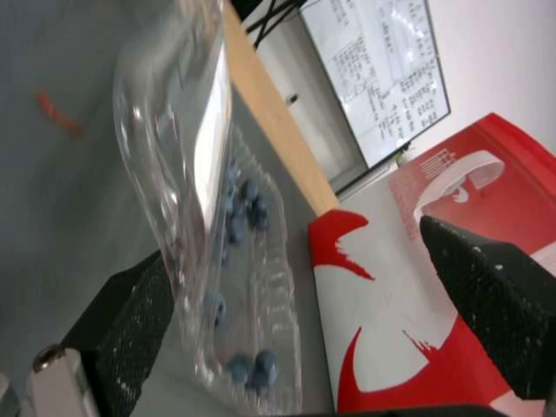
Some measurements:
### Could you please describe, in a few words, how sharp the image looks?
Somewhat blurry and soft

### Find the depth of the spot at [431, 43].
approximately 98.1 inches

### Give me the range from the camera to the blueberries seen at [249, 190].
approximately 11.8 inches

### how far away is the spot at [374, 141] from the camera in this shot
approximately 119.4 inches

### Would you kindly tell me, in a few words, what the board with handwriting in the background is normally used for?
Writing notes and diagrams

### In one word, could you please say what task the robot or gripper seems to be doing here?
Grasping

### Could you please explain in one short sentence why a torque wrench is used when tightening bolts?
It tightens a bolt to a set torque so that it is neither too loose nor too tight.

